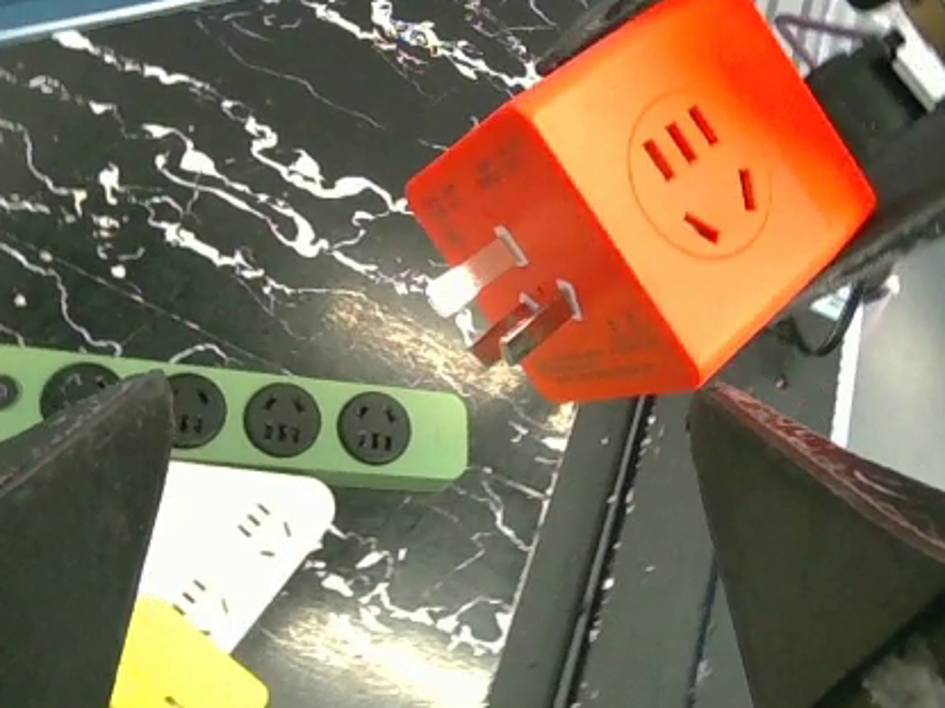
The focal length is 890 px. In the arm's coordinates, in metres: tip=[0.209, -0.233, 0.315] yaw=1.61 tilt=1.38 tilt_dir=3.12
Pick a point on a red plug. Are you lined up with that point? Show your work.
Red plug: pixel (643, 206)
Where the gripper would land if lowered vertically: (248, 638)
Gap right in the image: about 0.029 m
Gap up in the image: about 0.032 m
Image right, in the arm's axes = (cos(yaw), sin(yaw)) = (cos(1.61), sin(1.61)) = (-0.039, 0.999)
Image up, in the arm's axes = (-sin(yaw), cos(yaw)) = (-0.999, -0.039)
Move = gap right * image right + gap up * image up = 0.029 * (-0.039, 0.999) + 0.032 * (-0.999, -0.039) = (-0.033, 0.028) m
Target = tip + move = (0.209, -0.233) + (-0.033, 0.028) = (0.176, -0.205) m
Distance to move = sqrt((-0.033)^2 + 0.028^2) = 0.043 m
Lined up (within 0.02 m)? 0.043 >= 0.02, so no
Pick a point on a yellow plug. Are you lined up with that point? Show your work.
Yellow plug: pixel (183, 704)
Where the gripper would land if lowered vertically: (248, 638)
Gap right in the image: about -0.028 m
Gap up in the image: about -0.034 m
Image right, in the arm's axes = (cos(yaw), sin(yaw)) = (cos(1.61), sin(1.61)) = (-0.039, 0.999)
Image up, in the arm's axes = (-sin(yaw), cos(yaw)) = (-0.999, -0.039)
Move = gap right * image right + gap up * image up = -0.028 * (-0.039, 0.999) + (-0.034) * (-0.999, -0.039) = (0.035, -0.027) m
Target = tip + move = (0.209, -0.233) + (0.035, -0.027) = (0.244, -0.260) m
Distance to move = sqrt(0.035^2 + (-0.027)^2) = 0.044 m
Lined up (within 0.02 m)? 0.044 >= 0.02, so no
